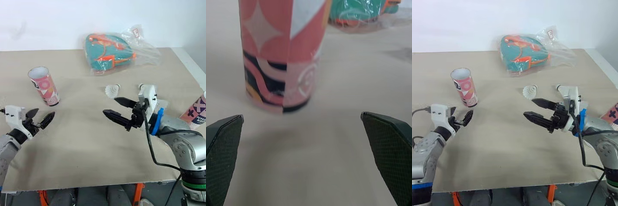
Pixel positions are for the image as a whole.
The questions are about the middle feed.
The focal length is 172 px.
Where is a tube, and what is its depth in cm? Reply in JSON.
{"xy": [282, 52], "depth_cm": 11.8}
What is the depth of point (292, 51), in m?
0.117
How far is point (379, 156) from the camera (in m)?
0.085
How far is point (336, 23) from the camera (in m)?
0.352
